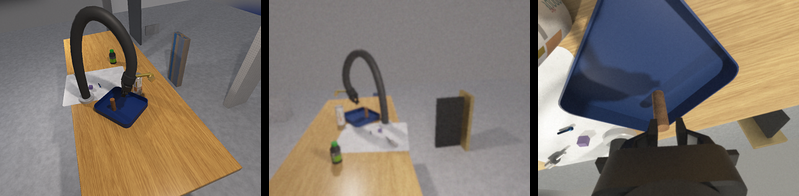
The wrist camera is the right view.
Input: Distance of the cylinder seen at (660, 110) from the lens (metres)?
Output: Approximately 0.216 m.
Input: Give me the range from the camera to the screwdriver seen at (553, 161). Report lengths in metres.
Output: About 0.384 m from the camera.
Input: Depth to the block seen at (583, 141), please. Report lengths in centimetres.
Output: 32.8 cm from the camera.
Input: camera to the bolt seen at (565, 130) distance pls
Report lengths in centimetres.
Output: Close to 29.7 cm.
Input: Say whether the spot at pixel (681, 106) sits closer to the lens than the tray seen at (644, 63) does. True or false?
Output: false
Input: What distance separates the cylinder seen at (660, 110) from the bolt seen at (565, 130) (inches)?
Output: It's about 9.7 in.
